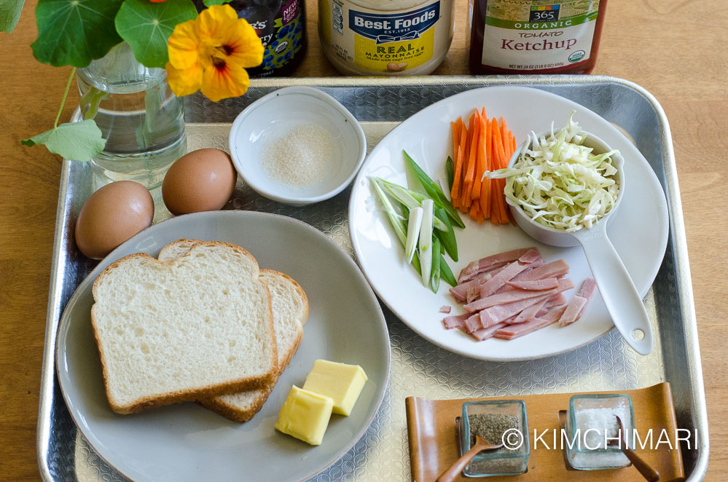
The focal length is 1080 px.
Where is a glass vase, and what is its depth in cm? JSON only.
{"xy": [132, 118], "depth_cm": 78.3}
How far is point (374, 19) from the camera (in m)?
0.805
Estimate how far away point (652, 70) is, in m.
0.911
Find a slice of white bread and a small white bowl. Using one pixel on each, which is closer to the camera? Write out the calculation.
Slice of white bread: at (183, 326), depth ~ 73.4 cm
Small white bowl: at (280, 123), depth ~ 84.3 cm
Comparison: 73.4 < 84.3
Answer: slice of white bread
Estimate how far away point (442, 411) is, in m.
0.727
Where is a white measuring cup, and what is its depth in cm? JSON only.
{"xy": [597, 257], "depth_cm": 75.8}
